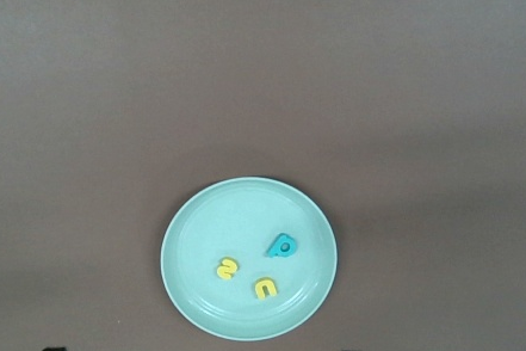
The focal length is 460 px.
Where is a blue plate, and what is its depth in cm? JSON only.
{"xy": [248, 247], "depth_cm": 53.7}
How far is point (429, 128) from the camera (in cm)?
50.9
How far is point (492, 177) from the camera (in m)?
0.526
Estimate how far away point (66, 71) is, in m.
0.481
